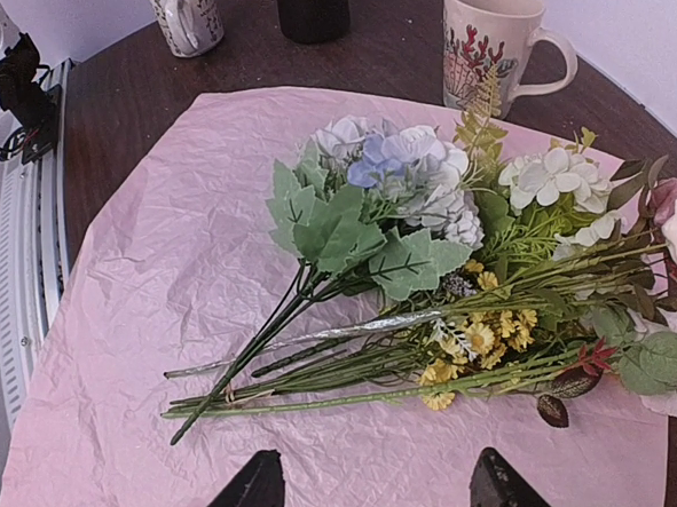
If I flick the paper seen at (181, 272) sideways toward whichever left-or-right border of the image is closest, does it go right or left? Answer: Left
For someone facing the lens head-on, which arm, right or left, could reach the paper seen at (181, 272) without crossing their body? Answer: Right
